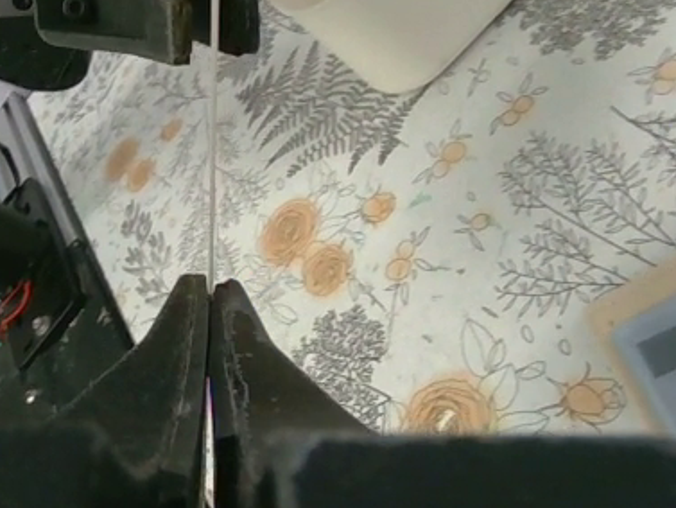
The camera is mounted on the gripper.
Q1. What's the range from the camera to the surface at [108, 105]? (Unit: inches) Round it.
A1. 25

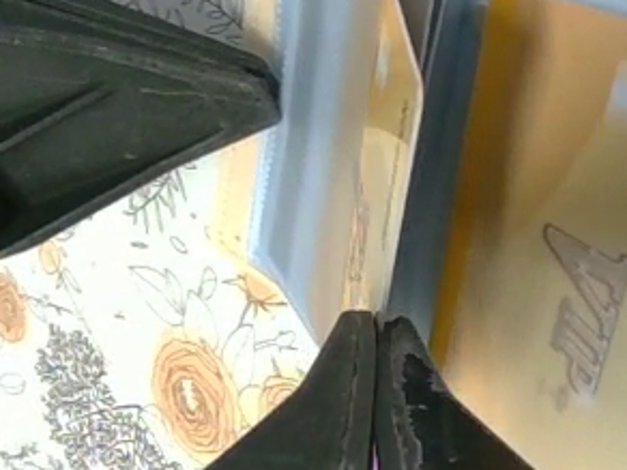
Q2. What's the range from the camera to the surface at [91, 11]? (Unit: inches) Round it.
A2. 8

